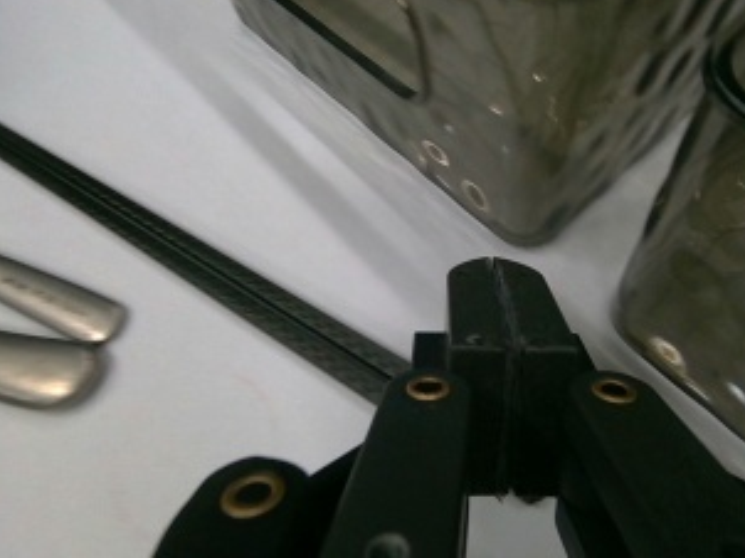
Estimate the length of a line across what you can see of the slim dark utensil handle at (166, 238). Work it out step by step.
True size ≈ 1.1 cm
Edge pixels: (154, 259), (174, 225)
Size in the image = √((174 - 154)² + (259 - 225)²) = 39 px
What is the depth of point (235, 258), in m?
0.149
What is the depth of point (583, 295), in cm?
13.4
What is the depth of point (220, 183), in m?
0.163
